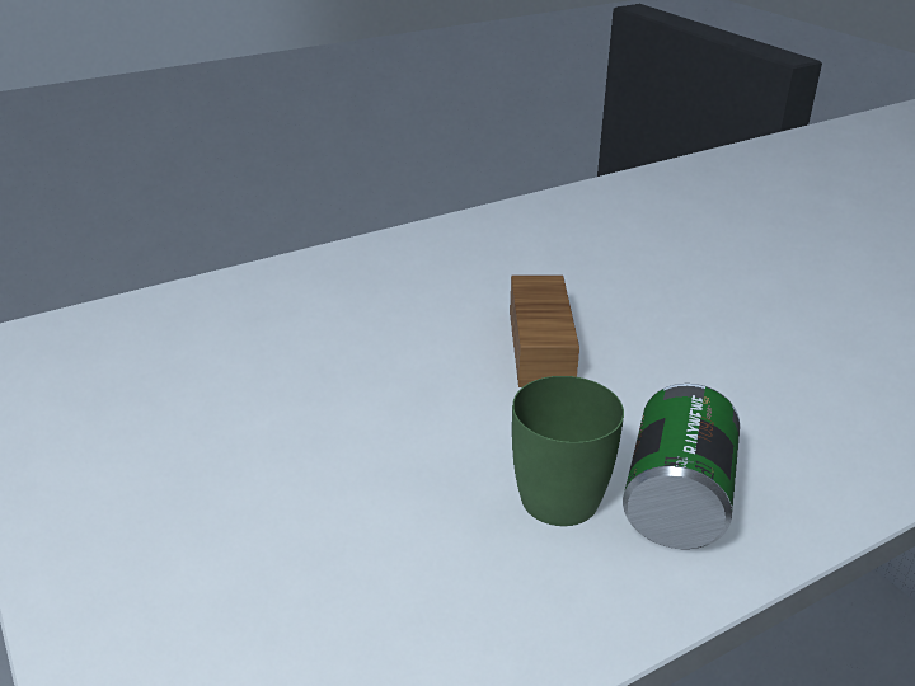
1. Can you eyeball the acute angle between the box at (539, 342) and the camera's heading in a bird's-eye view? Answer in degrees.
Around 1°
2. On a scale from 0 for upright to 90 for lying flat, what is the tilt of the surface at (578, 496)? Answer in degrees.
Around 8°
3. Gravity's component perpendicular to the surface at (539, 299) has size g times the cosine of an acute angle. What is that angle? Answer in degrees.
Around 0°
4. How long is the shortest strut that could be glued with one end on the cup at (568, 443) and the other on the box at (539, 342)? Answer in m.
Around 0.106 m
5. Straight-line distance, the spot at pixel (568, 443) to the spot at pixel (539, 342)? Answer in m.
Around 0.195 m
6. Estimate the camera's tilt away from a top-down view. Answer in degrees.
Around 57°
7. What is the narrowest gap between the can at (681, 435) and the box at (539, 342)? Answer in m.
Around 0.095 m
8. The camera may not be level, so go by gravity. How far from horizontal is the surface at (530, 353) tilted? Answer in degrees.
Around 89°
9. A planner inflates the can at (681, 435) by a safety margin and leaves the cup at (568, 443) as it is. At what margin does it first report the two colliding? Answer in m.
Around 0.011 m
